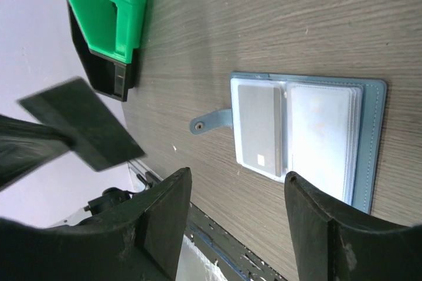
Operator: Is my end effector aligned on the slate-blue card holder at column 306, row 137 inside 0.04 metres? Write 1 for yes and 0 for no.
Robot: 0
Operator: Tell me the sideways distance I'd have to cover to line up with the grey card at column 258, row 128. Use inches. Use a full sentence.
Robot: To line the gripper up with the grey card at column 258, row 128, it needs to move 0.8 inches right.
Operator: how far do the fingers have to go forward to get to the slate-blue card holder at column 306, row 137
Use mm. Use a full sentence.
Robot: To be level with the slate-blue card holder at column 306, row 137, the gripper must still advance 52 millimetres.
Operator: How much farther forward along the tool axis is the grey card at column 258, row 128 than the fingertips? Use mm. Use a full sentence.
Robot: Ignoring sideways offset, the grey card at column 258, row 128 is ahead of the fingertips along the tool axis by 86 millimetres.
